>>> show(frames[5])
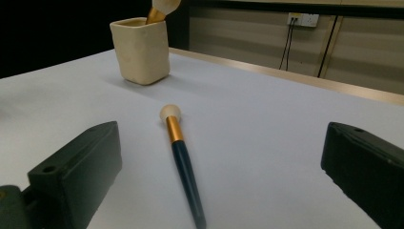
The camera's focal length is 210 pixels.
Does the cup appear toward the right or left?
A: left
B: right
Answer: A
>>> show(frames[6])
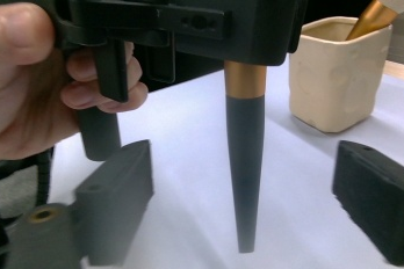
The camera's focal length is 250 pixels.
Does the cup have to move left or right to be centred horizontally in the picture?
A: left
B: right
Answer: A
